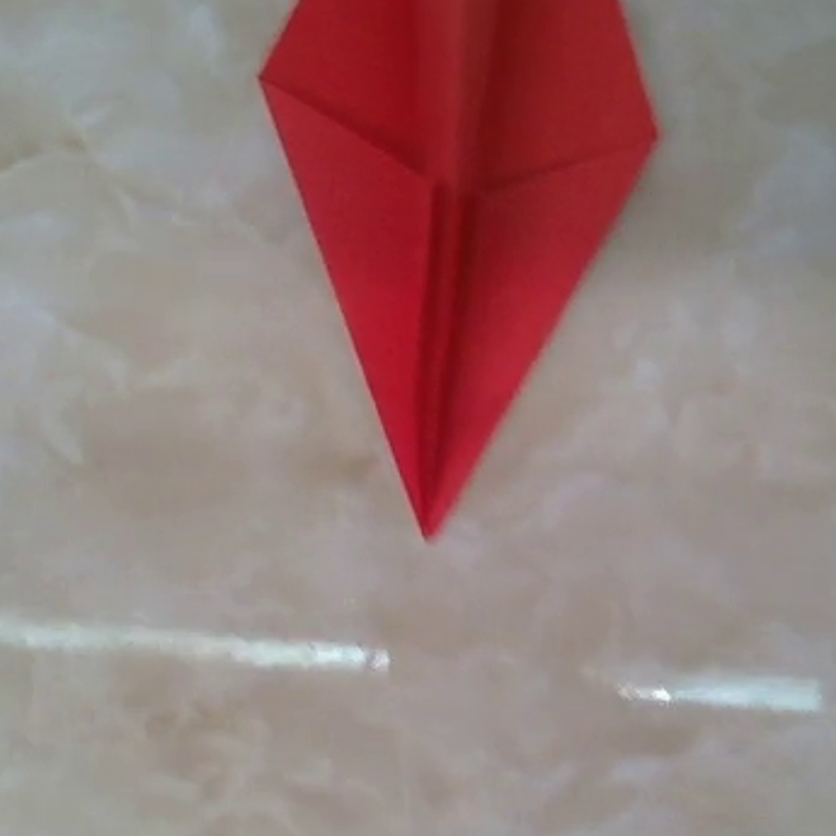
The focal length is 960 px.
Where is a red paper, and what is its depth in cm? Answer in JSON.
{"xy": [459, 98], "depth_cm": 27.4}
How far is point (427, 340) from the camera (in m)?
0.27
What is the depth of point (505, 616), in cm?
26.9
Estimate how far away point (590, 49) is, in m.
0.28
